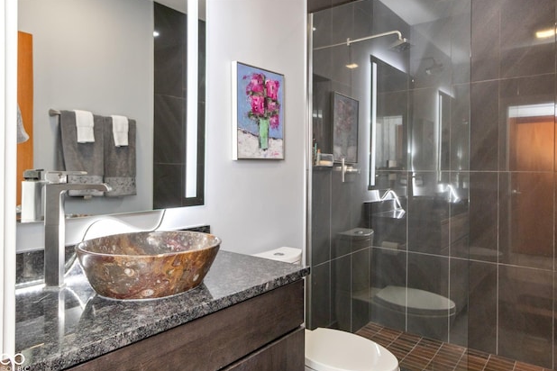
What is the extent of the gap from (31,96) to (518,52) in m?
2.72

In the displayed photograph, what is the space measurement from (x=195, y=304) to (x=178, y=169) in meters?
0.80

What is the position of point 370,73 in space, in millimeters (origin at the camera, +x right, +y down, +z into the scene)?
(577, -701, 2467)

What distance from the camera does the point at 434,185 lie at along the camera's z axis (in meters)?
2.34

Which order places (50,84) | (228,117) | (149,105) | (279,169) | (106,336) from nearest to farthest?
(106,336) → (50,84) → (149,105) → (228,117) → (279,169)

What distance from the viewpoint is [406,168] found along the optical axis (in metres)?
2.43

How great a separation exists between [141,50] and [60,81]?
34 cm

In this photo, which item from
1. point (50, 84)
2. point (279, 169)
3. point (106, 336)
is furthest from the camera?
point (279, 169)

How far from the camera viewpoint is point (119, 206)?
54.4 inches

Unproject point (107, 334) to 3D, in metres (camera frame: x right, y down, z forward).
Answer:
(-0.33, 0.29, 0.76)

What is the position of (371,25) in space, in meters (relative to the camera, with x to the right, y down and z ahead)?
(0.58, -0.99, 2.45)

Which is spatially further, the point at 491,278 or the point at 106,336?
the point at 491,278

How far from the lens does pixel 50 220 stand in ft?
3.69

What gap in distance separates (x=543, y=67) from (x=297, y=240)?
1.87m

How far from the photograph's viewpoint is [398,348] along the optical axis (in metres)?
2.43

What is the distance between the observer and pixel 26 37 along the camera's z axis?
3.76 feet

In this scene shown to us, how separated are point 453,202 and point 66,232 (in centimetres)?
201

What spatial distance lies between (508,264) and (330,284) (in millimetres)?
1176

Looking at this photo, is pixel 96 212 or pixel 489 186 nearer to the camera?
pixel 96 212

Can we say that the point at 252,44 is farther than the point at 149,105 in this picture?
Yes

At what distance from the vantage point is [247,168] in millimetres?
1982

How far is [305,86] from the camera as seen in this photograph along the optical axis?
8.01 feet

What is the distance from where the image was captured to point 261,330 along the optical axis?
3.60 feet
